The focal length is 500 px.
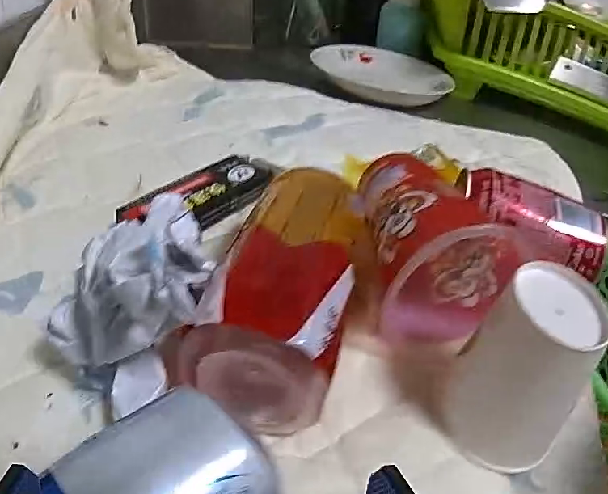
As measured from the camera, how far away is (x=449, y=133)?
1.683 feet

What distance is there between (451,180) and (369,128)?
0.616 ft

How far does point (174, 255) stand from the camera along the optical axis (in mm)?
205

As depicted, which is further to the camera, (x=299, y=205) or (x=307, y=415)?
(x=299, y=205)

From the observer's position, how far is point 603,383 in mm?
326

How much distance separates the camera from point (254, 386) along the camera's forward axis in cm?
19.7

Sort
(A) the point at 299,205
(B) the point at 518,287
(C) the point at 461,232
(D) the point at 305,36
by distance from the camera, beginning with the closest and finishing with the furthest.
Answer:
(B) the point at 518,287, (C) the point at 461,232, (A) the point at 299,205, (D) the point at 305,36

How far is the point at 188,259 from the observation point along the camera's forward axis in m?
0.21

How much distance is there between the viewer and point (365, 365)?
25.9 centimetres

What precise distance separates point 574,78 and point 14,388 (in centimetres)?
70.4

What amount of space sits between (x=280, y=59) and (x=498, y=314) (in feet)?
1.87

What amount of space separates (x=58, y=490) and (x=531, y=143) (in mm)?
531

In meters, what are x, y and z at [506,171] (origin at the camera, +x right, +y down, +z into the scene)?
(0.202, -0.081, 0.465)

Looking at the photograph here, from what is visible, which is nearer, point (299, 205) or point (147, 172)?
point (299, 205)

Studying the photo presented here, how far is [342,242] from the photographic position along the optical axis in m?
0.24

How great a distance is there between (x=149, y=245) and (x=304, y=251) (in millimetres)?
80

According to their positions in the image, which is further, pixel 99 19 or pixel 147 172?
pixel 99 19

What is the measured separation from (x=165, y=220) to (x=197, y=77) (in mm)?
412

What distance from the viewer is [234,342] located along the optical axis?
18.6cm

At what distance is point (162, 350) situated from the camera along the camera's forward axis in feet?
0.65

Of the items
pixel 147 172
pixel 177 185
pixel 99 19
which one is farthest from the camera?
pixel 99 19

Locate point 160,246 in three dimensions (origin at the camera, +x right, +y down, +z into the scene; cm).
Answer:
(-4.7, -0.1, 16.0)

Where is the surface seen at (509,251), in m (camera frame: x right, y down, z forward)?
(0.103, -0.002, 0.235)
